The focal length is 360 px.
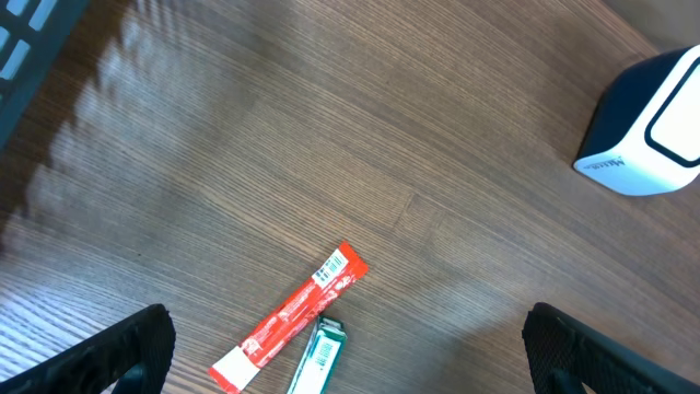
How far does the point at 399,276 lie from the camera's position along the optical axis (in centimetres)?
33.2

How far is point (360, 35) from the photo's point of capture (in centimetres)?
32.3

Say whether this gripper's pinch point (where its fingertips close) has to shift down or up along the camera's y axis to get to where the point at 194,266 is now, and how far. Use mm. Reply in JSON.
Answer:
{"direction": "down", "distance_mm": 23}

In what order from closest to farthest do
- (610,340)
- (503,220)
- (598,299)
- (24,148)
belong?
(610,340), (24,148), (503,220), (598,299)

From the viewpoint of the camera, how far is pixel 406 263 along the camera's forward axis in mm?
333

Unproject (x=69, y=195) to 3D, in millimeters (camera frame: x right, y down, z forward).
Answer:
(-219, -2, 273)

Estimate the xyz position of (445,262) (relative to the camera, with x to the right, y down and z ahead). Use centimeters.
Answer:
(9.1, 6.2, 34.2)

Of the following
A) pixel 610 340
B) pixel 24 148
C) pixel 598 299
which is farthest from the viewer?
pixel 598 299

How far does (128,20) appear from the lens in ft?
0.93

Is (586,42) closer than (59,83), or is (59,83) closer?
(59,83)

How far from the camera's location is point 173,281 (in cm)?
29.0

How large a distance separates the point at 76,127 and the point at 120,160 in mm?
40

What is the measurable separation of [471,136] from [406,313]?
0.18m

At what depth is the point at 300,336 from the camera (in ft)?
1.02

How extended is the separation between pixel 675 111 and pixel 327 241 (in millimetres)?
322

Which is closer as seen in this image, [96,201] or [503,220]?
[96,201]

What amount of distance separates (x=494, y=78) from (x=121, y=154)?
34.5 cm

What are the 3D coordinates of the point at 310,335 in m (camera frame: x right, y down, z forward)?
(-0.036, 0.122, 0.314)

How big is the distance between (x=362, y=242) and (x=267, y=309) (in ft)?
0.33

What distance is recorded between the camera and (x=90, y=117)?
27.6 centimetres

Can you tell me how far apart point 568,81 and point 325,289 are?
0.33 meters

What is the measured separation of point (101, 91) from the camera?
278 mm

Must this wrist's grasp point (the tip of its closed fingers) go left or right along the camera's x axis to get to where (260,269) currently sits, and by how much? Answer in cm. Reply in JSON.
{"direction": "left", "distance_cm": 7.6}

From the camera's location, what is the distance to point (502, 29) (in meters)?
0.35

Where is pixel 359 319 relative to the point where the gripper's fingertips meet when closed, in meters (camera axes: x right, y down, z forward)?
(0.009, 0.077, 0.229)

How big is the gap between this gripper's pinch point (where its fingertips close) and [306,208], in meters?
0.22
